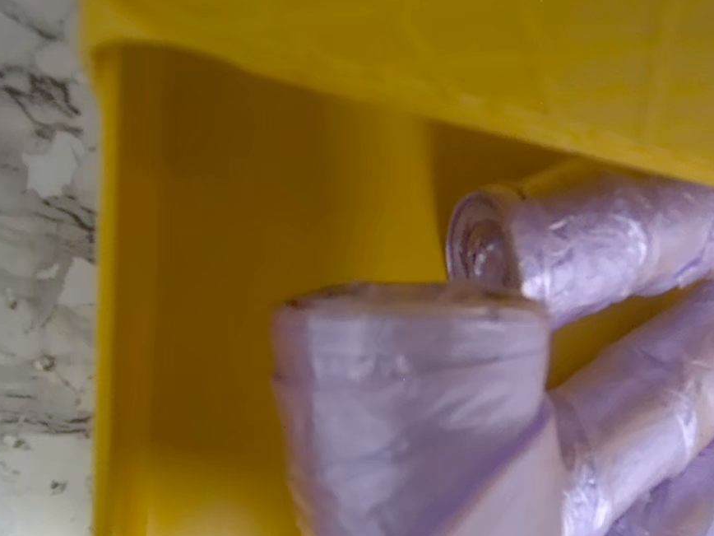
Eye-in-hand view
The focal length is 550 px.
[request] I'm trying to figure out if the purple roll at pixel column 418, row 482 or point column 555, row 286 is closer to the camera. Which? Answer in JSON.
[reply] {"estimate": "purple roll at pixel column 418, row 482"}
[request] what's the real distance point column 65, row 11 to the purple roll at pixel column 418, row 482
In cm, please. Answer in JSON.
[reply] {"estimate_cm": 11.5}
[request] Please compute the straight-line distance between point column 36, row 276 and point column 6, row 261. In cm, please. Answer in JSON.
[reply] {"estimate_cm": 0.6}
